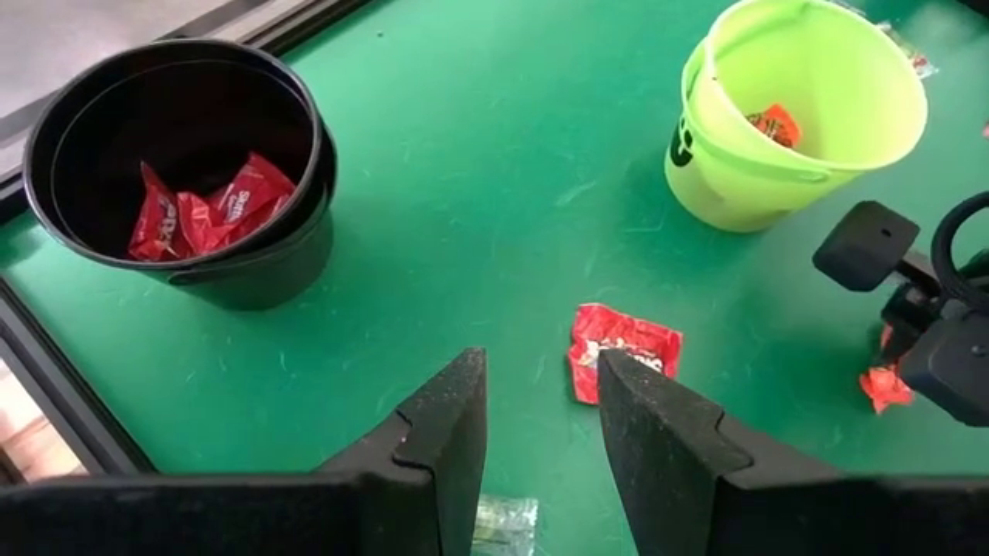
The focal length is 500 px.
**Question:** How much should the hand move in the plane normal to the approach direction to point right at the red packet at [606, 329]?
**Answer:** Right by 6.6 cm and down by 9.8 cm.

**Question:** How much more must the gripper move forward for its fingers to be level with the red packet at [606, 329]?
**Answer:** 22.8 cm.

